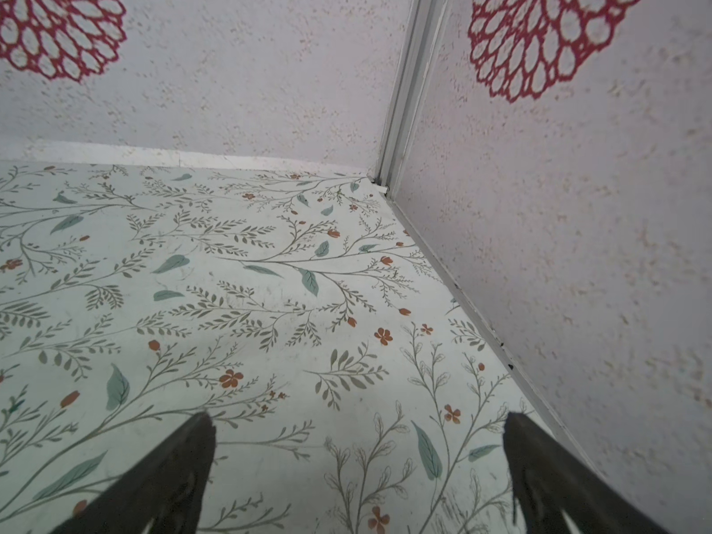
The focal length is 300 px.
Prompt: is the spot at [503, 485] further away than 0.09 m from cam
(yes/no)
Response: Yes.

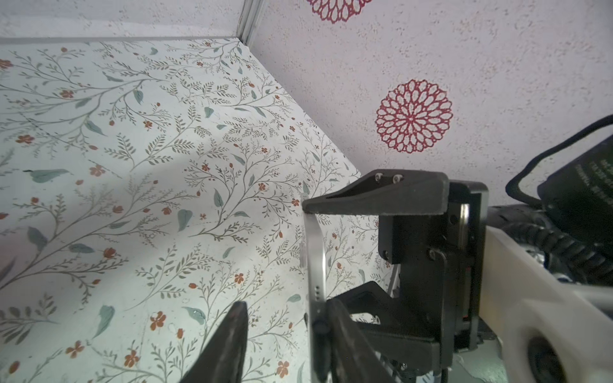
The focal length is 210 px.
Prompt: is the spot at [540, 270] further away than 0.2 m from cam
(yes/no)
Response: No.

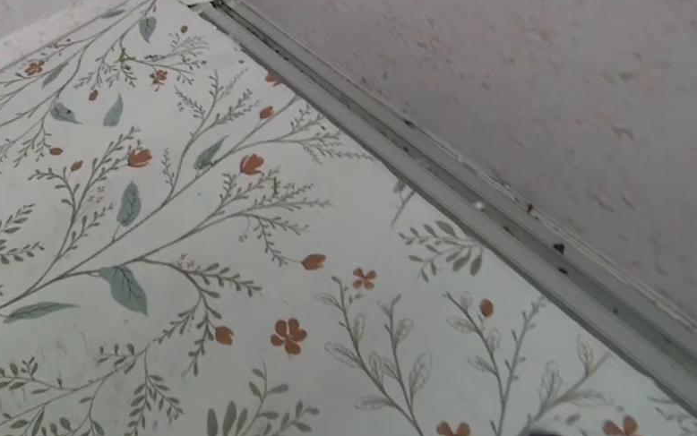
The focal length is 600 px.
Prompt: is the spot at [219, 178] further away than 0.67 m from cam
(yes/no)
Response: No.

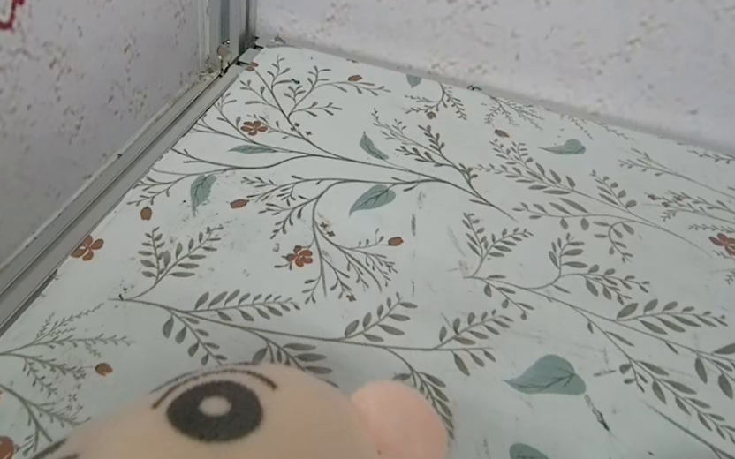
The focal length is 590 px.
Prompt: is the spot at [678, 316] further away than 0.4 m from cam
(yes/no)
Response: No.

